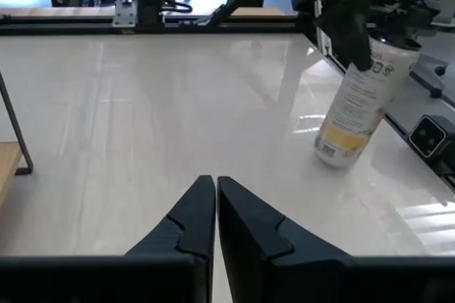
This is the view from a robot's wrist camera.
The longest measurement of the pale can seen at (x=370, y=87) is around 17 cm.
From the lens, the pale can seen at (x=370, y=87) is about 37 cm away.
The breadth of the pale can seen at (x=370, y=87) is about 6 cm.
